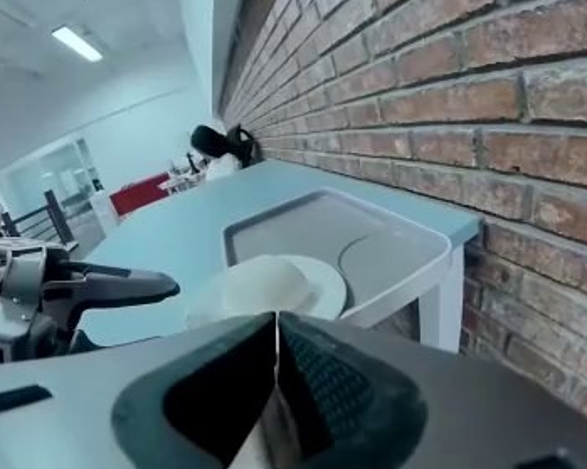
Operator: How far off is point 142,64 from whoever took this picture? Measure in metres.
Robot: 3.15 m
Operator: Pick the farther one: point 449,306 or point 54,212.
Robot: point 54,212
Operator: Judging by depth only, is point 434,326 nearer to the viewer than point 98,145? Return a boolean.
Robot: true
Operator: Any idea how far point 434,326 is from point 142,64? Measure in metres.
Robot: 4.81 m
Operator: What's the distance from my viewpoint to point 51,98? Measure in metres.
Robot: 2.80 m
